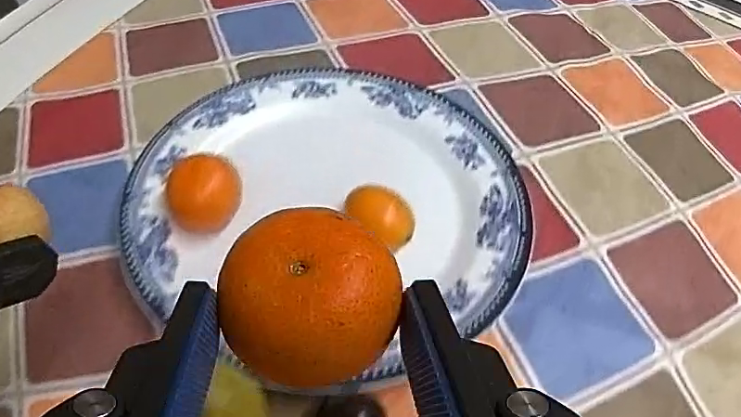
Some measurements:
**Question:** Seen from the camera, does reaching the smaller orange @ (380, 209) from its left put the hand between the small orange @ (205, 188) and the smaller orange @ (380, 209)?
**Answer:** yes

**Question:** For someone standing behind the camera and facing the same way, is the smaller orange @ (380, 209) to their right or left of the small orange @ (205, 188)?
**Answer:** right

